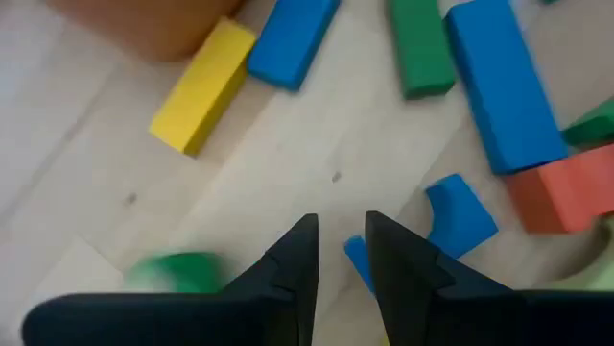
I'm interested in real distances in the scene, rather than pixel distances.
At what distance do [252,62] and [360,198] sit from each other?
3.65 inches

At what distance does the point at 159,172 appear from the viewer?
17.6 cm

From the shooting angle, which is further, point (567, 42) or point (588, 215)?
point (567, 42)

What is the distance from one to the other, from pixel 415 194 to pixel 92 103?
0.196 meters

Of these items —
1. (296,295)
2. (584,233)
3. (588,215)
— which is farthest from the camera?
(584,233)

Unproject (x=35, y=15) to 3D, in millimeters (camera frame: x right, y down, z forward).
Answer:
(-175, -102, 197)

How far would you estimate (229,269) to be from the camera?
0.543 ft

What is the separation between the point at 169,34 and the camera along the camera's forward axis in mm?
162

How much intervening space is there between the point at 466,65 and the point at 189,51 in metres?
0.153

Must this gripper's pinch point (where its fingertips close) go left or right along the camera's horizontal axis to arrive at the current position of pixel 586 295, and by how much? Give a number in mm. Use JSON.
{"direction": "right", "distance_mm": 21}

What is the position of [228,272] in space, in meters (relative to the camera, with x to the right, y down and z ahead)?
(-0.043, 0.051, 0.165)

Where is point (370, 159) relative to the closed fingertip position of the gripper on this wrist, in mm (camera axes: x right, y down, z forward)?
(23, -28, 58)

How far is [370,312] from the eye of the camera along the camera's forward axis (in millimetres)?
157

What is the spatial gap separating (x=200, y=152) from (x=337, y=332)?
4.77 inches

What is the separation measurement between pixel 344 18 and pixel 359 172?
0.296ft

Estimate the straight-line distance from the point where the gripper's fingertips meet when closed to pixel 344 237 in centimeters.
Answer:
5.5

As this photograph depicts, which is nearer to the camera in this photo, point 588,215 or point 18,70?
point 588,215

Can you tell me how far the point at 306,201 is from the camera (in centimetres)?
16.7

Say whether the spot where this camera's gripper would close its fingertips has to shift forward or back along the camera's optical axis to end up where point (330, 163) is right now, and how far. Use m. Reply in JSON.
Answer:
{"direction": "forward", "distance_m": 0.059}

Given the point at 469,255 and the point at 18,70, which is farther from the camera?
the point at 18,70

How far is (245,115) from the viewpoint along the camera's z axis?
0.580 ft

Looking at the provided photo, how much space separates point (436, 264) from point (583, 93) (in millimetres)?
163

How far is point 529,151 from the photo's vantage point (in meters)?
0.145

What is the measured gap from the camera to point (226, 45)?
170 millimetres

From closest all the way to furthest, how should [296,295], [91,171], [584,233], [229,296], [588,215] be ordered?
1. [229,296]
2. [296,295]
3. [588,215]
4. [584,233]
5. [91,171]

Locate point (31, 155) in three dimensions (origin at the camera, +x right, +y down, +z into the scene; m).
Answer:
(-0.167, -0.013, 0.184)

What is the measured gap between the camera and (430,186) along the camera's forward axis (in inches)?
6.07
